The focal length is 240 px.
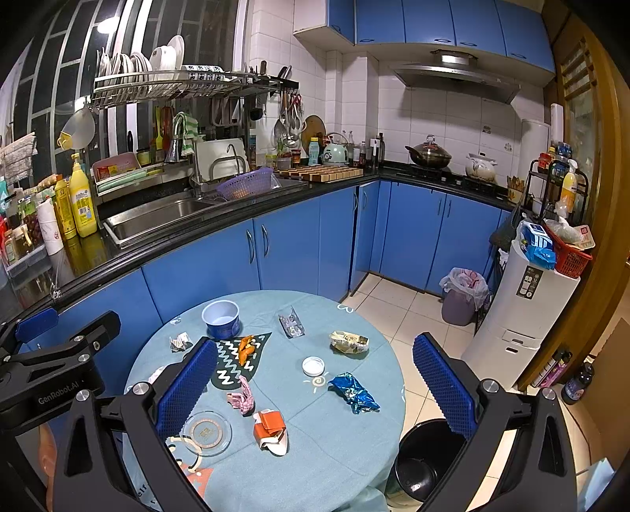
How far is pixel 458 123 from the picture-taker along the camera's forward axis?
1.404 m

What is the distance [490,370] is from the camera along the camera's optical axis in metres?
0.869

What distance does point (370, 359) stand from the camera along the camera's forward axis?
439mm

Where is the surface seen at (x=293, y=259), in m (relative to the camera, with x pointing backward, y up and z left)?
(-0.960, 0.031, 0.086)

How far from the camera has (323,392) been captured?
14.90 inches

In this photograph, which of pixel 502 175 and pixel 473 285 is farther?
pixel 502 175

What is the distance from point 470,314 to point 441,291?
1.037ft

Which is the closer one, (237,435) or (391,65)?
(237,435)

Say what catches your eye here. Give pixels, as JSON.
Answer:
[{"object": "black bin", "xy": [427, 461]}]

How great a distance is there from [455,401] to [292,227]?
86.2 centimetres

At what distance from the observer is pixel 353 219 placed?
1333 millimetres

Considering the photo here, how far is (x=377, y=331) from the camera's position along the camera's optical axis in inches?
20.16

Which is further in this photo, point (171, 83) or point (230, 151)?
point (230, 151)

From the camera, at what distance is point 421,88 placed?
4.674 ft

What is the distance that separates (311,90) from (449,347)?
75.96 inches

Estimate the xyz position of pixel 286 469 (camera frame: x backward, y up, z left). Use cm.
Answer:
(-25.0, -28.5, 4.1)

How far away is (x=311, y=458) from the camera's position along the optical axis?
0.268 meters

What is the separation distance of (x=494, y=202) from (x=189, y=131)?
1.594 m
